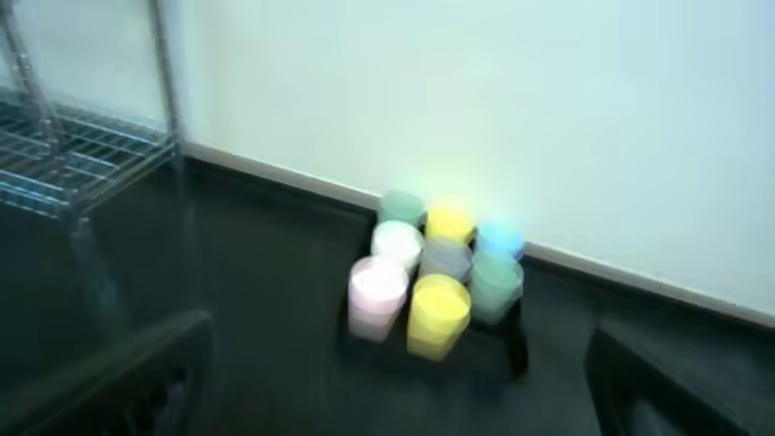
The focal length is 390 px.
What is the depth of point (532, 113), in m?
0.57
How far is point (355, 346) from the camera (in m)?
0.53
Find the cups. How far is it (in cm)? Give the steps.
Pixel: (437, 308)
Endpoints: (433, 359), (445, 275)
Span in pixels = sqrt((445 - 433)**2 + (359 - 275)**2) = 85 px
Actual span ~ 11.7 cm
Distance from the camera = focal length * actual span / span in pixels = 390 * 11.7 / 85 = 53.7 cm
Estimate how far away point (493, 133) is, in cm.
59.6
